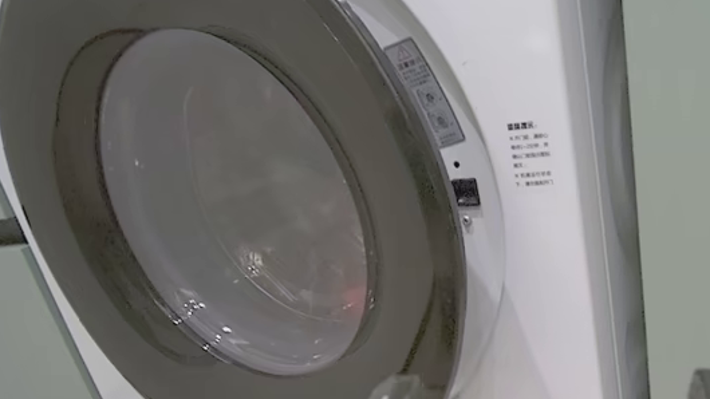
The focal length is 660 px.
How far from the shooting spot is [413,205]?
1.644 ft

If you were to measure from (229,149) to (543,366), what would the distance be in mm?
349

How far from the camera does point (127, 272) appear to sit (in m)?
0.731

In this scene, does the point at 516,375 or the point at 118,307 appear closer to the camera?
the point at 516,375

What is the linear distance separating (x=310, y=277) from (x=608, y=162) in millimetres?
325

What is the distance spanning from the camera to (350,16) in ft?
1.581

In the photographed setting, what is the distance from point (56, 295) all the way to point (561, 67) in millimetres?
622

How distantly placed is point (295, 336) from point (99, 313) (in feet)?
0.643

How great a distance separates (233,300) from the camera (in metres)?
0.732

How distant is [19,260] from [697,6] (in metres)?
0.744

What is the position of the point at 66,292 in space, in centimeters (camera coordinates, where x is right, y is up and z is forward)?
(-28.2, -9.8, 75.1)

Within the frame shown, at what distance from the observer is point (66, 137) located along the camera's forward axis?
690mm

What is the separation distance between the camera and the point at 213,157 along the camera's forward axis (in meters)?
0.677

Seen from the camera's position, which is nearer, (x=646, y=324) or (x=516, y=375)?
(x=646, y=324)

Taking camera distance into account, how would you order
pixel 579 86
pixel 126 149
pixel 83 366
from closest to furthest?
pixel 579 86
pixel 126 149
pixel 83 366

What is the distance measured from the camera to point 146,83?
0.661 meters

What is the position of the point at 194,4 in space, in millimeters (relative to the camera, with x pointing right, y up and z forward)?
(-114, 144, 564)

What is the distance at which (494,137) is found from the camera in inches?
19.06

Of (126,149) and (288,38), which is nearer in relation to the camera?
(288,38)

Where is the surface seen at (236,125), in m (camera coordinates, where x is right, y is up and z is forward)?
(-0.099, 0.063, 0.644)

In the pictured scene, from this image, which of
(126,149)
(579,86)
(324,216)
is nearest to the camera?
(579,86)

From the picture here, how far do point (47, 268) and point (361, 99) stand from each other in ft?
1.541

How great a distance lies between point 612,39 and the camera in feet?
1.444
